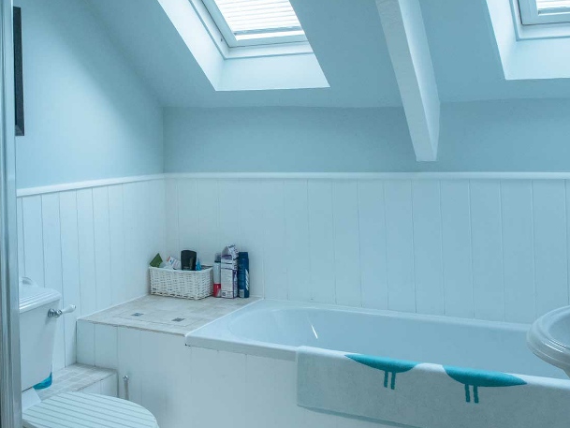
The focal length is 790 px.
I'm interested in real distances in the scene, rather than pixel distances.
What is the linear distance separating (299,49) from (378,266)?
1.01 meters

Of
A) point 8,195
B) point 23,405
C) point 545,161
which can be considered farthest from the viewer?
point 545,161

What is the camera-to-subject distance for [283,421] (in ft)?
9.33

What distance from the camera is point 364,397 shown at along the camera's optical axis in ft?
8.75

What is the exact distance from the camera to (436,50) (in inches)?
119

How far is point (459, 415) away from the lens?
2.52 metres

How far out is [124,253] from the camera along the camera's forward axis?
3.58 meters

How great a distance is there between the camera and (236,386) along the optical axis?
2.93m

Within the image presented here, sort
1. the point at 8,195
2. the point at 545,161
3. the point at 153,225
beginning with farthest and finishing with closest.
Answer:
the point at 153,225
the point at 545,161
the point at 8,195

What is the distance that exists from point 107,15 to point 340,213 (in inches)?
51.6

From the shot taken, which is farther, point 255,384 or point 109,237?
point 109,237

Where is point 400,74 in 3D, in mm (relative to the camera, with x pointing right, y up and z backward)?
(417, 506, -2890)

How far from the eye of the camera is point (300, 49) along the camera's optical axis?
3474 millimetres

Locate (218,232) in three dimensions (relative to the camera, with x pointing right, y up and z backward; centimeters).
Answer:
(-32, -9, -379)

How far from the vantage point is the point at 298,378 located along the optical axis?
9.09 ft

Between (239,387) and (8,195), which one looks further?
(239,387)

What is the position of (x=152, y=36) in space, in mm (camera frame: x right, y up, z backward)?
(-570, 758, -3396)

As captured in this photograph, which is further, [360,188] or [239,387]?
[360,188]

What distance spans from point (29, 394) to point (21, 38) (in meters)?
1.29

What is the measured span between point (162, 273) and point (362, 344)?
1.00 m

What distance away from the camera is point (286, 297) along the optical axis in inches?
144

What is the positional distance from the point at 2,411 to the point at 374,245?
6.24ft

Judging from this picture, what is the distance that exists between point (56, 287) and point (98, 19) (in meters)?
1.16
